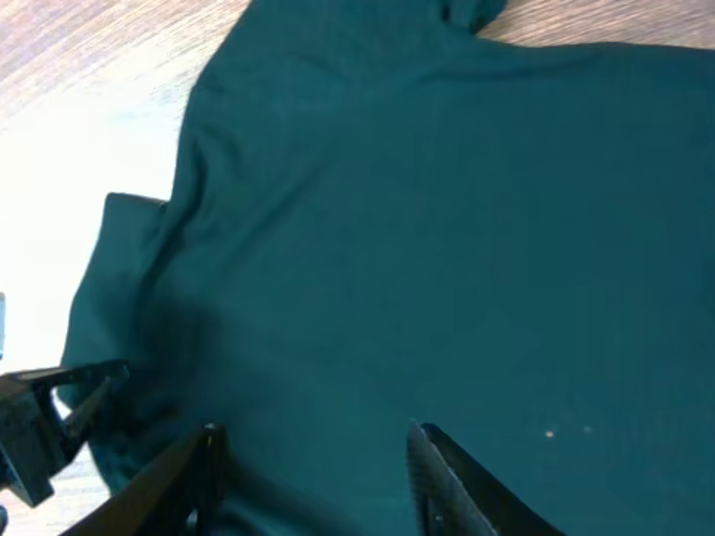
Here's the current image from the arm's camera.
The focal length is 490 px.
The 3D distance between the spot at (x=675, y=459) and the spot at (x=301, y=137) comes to 0.260 m.
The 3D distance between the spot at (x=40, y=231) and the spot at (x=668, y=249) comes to 0.447 m.
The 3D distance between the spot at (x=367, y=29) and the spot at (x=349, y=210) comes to 0.109 m.
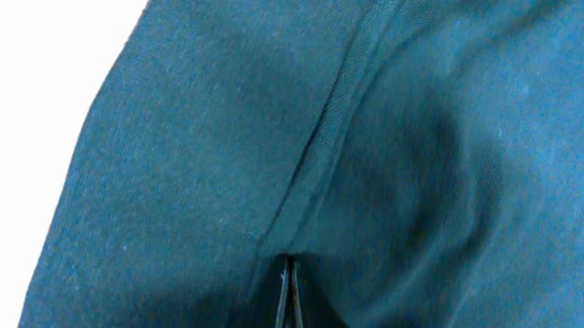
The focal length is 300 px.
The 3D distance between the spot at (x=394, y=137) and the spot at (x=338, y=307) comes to 0.068 m.
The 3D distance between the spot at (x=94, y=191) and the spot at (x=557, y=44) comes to 0.194 m.
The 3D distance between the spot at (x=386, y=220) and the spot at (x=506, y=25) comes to 0.103 m.
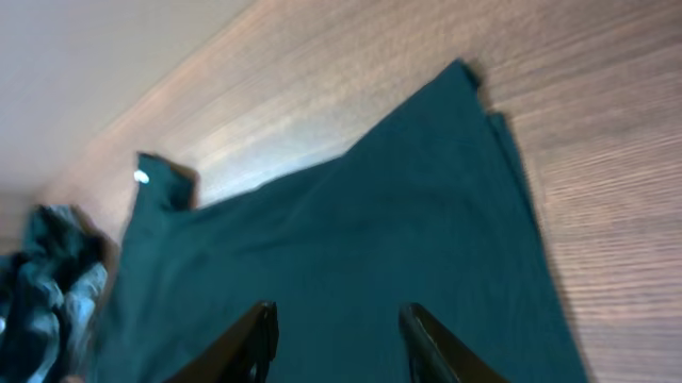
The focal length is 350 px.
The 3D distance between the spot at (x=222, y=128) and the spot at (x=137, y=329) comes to 0.305 m.
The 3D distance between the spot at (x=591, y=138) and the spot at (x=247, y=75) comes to 0.344 m.
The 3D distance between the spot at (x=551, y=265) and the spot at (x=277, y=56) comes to 0.324 m.
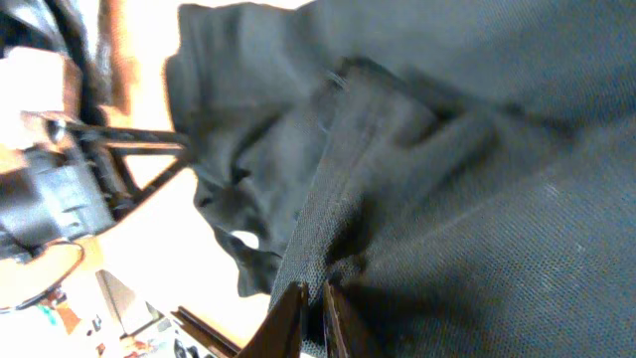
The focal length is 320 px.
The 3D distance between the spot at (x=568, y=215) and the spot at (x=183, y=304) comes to 0.498 m.
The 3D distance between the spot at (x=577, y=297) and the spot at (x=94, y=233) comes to 0.243 m.
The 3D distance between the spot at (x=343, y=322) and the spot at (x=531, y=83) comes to 0.120 m.
